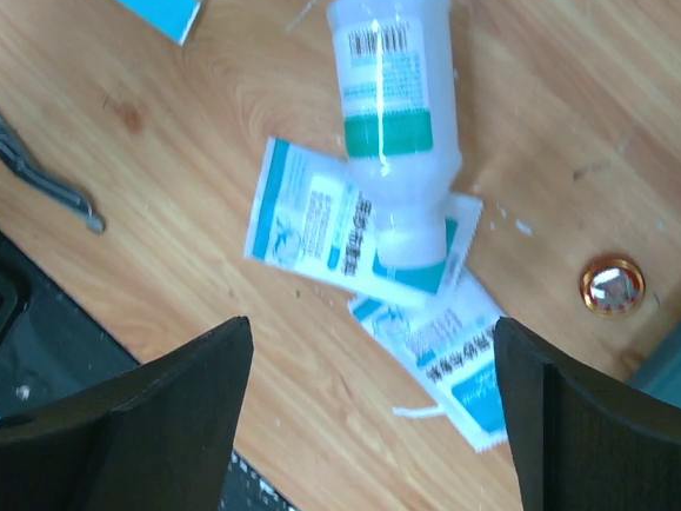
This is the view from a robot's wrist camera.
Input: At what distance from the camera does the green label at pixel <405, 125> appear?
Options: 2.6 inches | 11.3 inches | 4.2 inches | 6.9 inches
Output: 6.9 inches
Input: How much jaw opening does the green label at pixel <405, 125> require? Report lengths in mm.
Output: 14 millimeters.
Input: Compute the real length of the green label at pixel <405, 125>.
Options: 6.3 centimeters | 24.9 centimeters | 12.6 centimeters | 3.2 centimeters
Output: 3.2 centimeters
